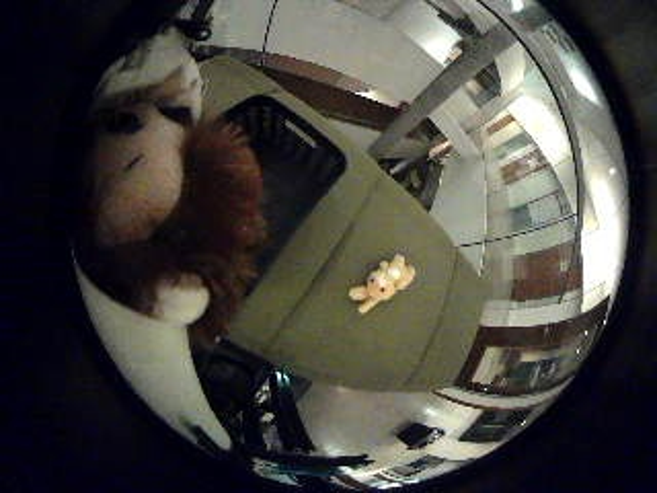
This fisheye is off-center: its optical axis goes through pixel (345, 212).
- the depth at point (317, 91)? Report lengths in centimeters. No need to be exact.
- About 372 cm from the camera.
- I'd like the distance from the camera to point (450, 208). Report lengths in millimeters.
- Looks like 3349 mm.
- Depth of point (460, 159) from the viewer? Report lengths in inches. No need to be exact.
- Point (460, 159) sits about 168 in away.
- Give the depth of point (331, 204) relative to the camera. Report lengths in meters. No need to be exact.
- 0.46 m.
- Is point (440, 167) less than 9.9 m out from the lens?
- Yes
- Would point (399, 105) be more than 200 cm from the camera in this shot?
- Yes
